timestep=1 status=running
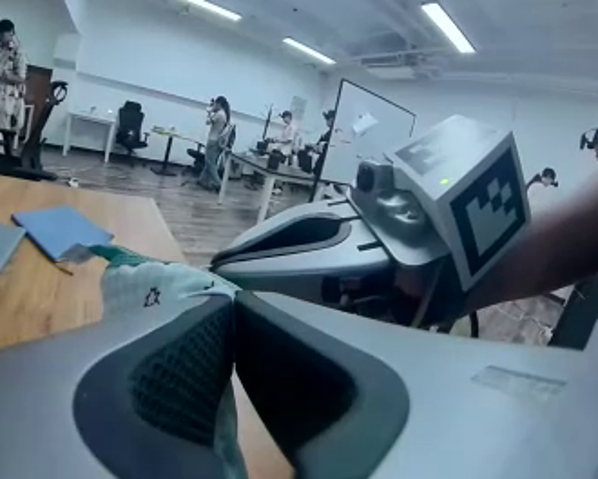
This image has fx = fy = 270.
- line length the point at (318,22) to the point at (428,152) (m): 5.3
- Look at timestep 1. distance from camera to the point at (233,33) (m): 4.3
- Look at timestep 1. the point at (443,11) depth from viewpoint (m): 2.3
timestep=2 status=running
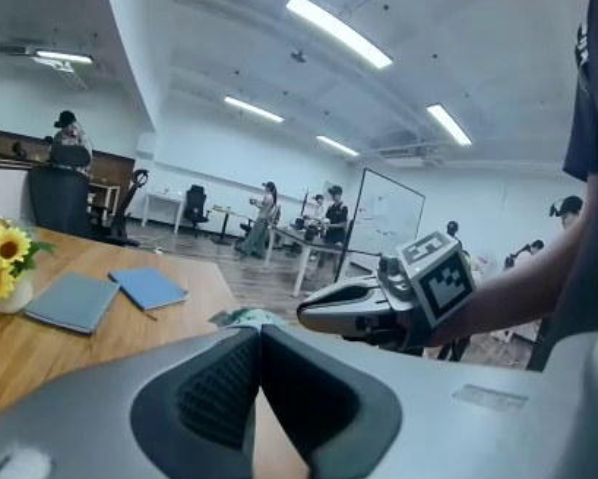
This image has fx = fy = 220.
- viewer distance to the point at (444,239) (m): 0.2
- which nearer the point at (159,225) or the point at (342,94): point at (342,94)
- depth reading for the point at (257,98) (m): 4.1
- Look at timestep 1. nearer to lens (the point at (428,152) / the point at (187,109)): point at (428,152)
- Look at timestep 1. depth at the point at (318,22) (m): 3.9
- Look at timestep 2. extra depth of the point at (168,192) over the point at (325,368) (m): 4.4
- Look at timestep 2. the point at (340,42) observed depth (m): 2.3
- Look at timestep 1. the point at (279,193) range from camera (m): 3.9
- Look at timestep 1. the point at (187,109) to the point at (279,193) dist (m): 2.6
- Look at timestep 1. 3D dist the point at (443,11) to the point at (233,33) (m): 3.9
